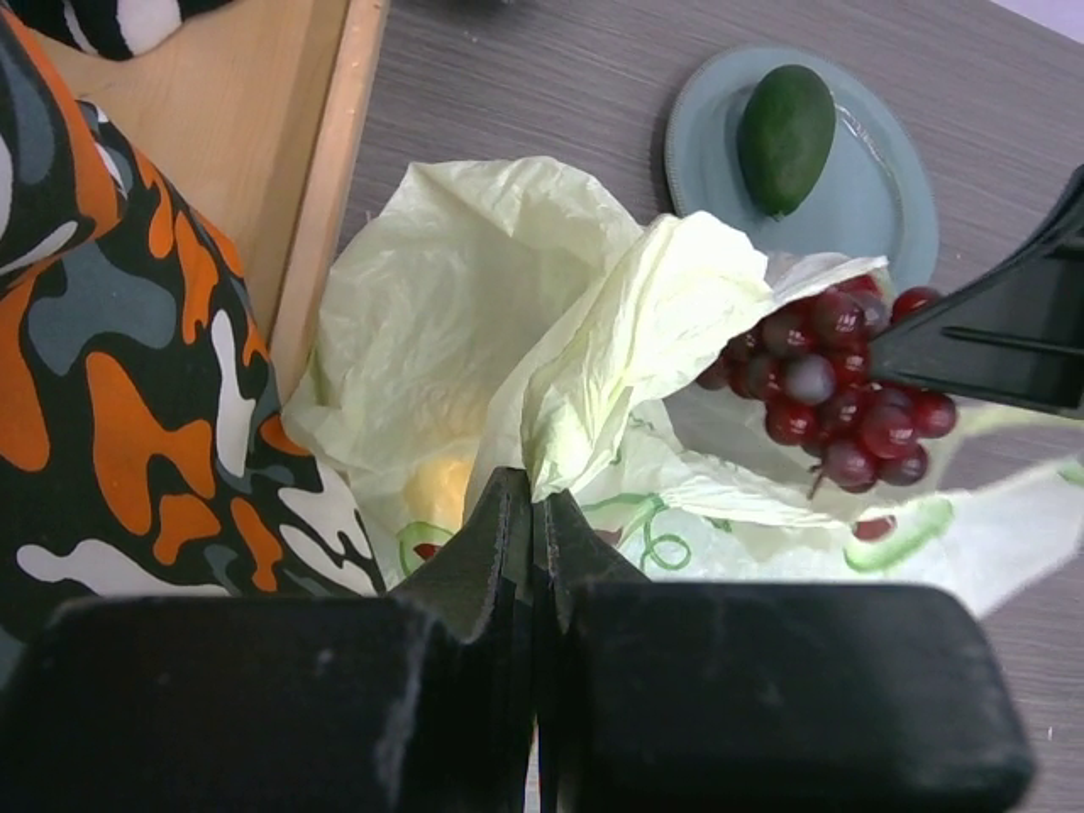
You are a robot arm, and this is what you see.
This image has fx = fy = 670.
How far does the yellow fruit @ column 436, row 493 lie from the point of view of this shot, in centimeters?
roughly 24.2 centimeters
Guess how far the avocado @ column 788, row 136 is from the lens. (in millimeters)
roughly 410 millimeters
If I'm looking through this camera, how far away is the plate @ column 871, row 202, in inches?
roughly 18.8 inches
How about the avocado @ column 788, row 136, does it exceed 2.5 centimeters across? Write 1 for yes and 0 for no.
1
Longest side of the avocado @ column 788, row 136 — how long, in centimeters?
roughly 9.2 centimeters
